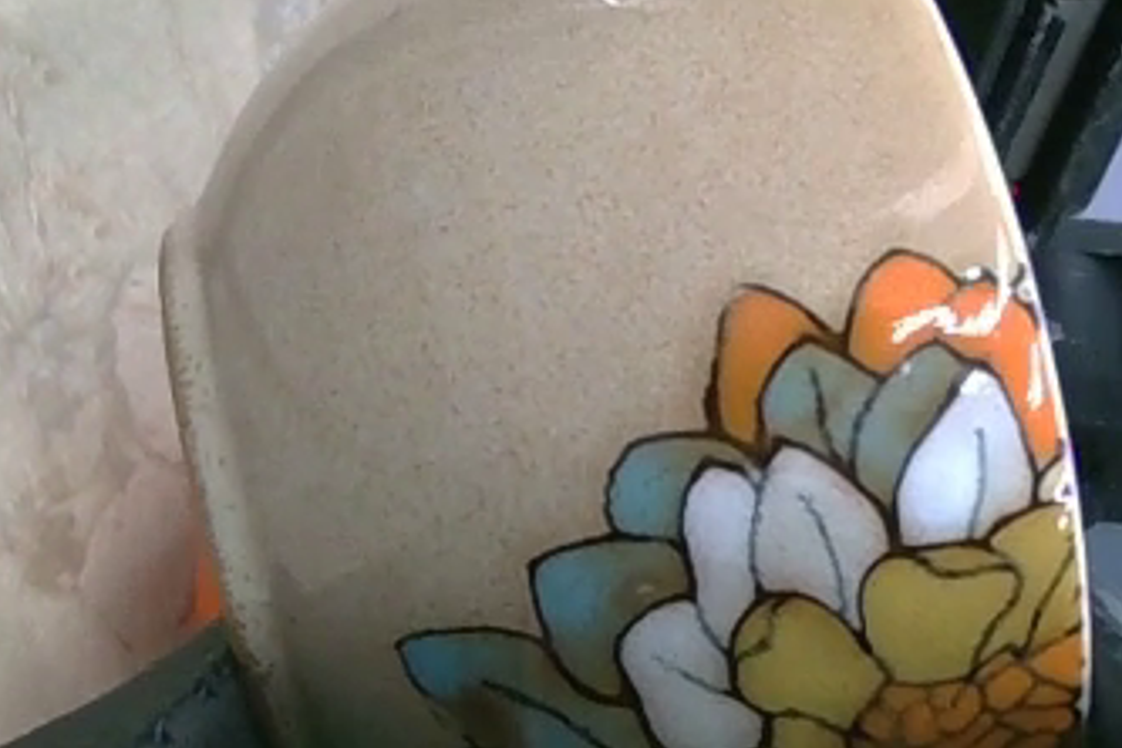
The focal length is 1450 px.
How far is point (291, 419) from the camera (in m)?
0.110
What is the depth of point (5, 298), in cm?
28.4
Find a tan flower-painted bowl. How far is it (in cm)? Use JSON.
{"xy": [614, 375], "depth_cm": 10.4}
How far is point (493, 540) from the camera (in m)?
0.106
